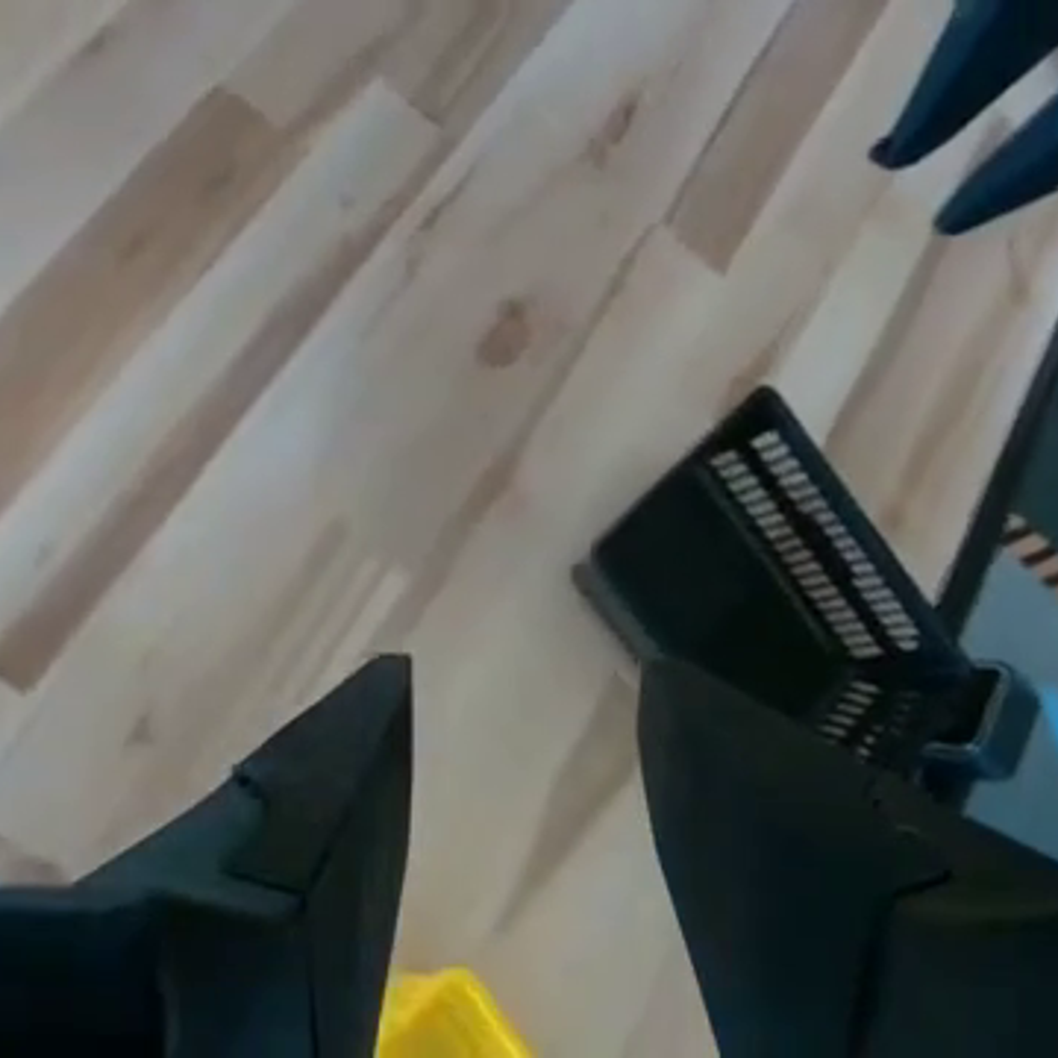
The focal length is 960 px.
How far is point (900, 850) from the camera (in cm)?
6.3
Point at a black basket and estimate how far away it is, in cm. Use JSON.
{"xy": [800, 574], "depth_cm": 42.8}
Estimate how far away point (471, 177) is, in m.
0.41
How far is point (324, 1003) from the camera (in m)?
0.06
